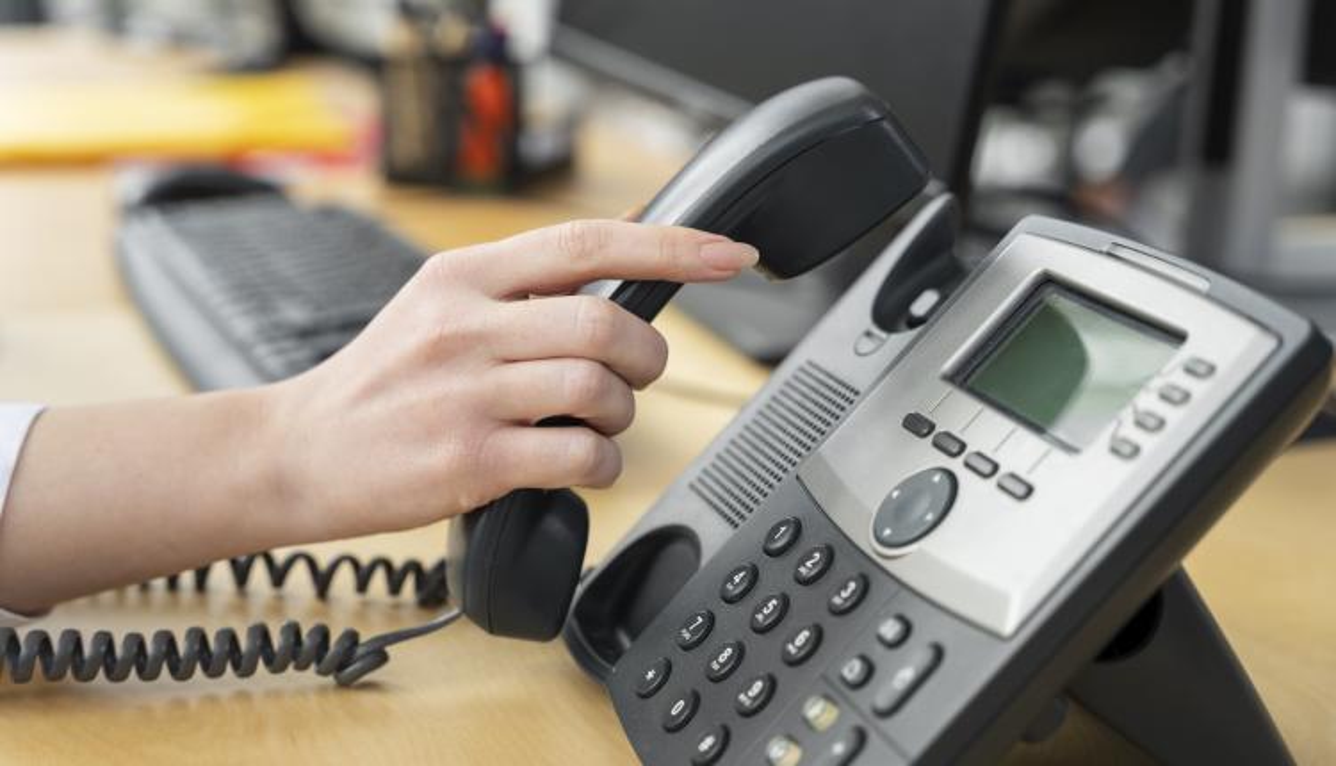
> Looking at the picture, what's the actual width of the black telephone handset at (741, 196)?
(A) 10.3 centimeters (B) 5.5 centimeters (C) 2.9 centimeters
B
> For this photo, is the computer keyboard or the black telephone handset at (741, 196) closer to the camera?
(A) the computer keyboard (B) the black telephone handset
B
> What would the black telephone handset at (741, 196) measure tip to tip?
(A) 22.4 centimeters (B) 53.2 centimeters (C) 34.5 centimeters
A
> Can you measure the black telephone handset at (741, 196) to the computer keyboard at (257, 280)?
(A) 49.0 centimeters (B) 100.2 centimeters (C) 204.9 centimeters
A
